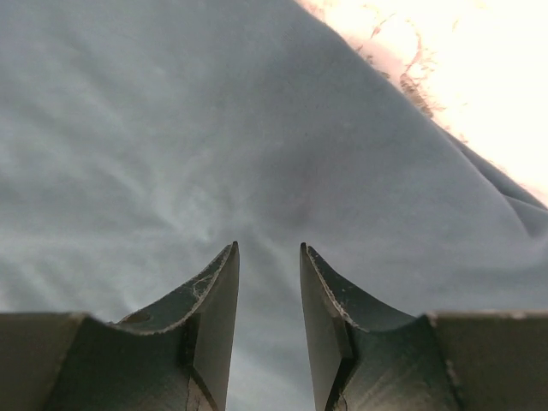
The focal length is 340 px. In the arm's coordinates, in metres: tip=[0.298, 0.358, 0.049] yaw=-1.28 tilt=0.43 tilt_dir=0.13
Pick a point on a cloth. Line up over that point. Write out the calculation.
Cloth: at (172, 130)
Where the gripper would land: (266, 236)
Error right in the picture ≈ -0.039 m
Error up in the picture ≈ 0.051 m
Picture right, in the arm's axes = (cos(yaw), sin(yaw)) = (cos(-1.28), sin(-1.28)) = (0.287, -0.958)
Picture up, in the arm's axes = (-sin(yaw), cos(yaw)) = (0.958, 0.287)
Move = error right * picture right + error up * picture up = -0.039 * (0.287, -0.958) + 0.051 * (0.958, 0.287) = (0.038, 0.052) m
Goal = tip + move = (0.298, 0.358) + (0.038, 0.052) = (0.336, 0.410) m
Length of the move = sqrt(0.038^2 + 0.052^2) = 0.064 m
Lined up to begin with (within 0.02 m)? 0.064 >= 0.02, so no
